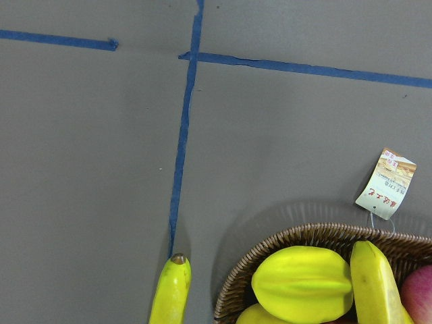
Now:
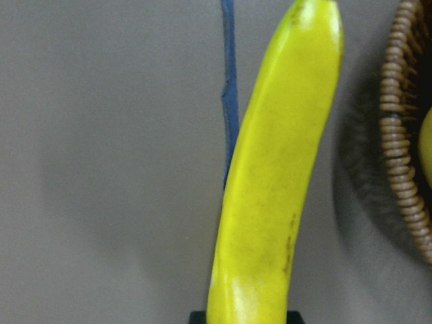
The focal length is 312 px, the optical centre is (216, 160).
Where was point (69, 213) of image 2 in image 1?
[85, 314]
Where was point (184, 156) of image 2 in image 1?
[141, 299]
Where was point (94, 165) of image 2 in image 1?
[100, 295]
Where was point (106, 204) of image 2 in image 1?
[103, 314]
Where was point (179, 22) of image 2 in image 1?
[148, 237]
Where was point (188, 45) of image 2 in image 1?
[151, 249]
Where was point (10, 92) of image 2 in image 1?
[67, 256]
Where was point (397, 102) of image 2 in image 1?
[221, 314]
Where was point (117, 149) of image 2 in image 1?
[111, 290]
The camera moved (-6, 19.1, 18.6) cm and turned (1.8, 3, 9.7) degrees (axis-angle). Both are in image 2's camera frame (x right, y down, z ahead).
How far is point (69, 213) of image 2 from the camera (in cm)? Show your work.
Same point in image 1: (85, 314)
Lens distortion: small
With the camera's turn undone = (85, 314) rotated by (-1.8, -3, -9.7) degrees = (93, 352)
Parallax in y = 352 - 213 = 139 px
Pixels from centre = 352 - 160 = 192 px
Depth = (focal length * move down - pixels from centre * move ahead) / parallax = (312 * 19.1 - 192 * 18.6) / 139 = (5959.2 - 3571.2) / 139 = 2388 / 139 = 17.2 cm
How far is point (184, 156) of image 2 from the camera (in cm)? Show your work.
Same point in image 1: (141, 299)
Lens distortion: small
With the camera's turn undone = (141, 299) rotated by (-1.8, -3, -9.7) degrees = (148, 325)
Parallax in y = 325 - 156 = 169 px
Pixels from centre = 325 - 160 = 165 px
Depth = (focal length * move down - pixels from centre * move ahead) / parallax = (312 * 19.1 - 165 * 18.6) / 169 = (5959.2 - 3069) / 169 = 2890.2 / 169 = 17.1 cm
